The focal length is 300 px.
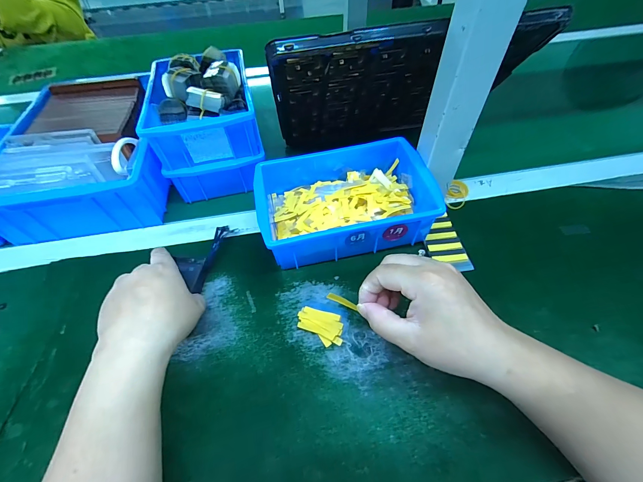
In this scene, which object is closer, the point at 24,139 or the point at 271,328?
the point at 271,328

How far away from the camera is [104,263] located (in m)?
0.370

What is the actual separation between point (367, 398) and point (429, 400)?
5.5 centimetres

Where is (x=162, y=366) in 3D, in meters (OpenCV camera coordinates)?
(-0.117, 0.092, 0.220)

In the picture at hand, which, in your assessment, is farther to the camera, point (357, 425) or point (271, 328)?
point (271, 328)

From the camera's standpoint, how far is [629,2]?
1049 millimetres

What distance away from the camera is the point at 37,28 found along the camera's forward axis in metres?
0.903

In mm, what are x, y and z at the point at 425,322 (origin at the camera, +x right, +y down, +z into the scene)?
(72, 57, 209)

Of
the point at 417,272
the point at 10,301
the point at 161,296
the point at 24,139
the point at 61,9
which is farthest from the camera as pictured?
the point at 61,9

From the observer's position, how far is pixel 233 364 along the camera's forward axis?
0.292 m

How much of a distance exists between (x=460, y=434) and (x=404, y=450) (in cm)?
4.9

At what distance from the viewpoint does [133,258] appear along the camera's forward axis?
37.6 centimetres

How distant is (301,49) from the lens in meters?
0.273

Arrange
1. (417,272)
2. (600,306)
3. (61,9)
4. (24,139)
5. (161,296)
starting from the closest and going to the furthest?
(417,272) → (161,296) → (600,306) → (24,139) → (61,9)

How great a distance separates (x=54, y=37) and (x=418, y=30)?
1235mm

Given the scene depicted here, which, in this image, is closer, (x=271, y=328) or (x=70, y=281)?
(x=271, y=328)

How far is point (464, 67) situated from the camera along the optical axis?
26.5cm

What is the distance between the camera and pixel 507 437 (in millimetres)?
250

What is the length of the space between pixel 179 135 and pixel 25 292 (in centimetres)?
25.8

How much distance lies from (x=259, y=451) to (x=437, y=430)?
0.493 ft

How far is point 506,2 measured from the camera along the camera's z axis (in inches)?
9.05

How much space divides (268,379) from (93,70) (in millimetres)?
883

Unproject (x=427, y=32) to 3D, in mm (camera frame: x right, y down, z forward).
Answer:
(98, -192, 276)
